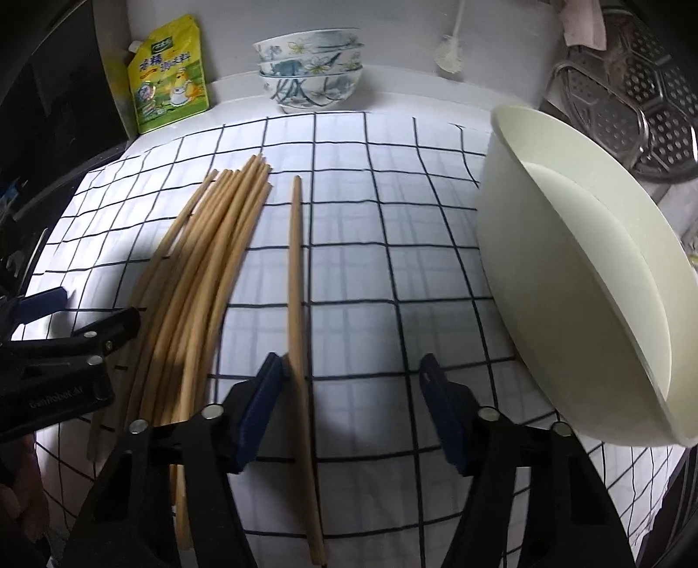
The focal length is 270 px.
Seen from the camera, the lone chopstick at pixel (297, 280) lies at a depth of 147 mm.
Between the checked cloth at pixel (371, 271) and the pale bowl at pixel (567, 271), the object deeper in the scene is the checked cloth.
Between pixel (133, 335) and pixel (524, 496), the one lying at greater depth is pixel (133, 335).
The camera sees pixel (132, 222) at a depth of 167 mm.
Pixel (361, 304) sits 143 mm from the camera.
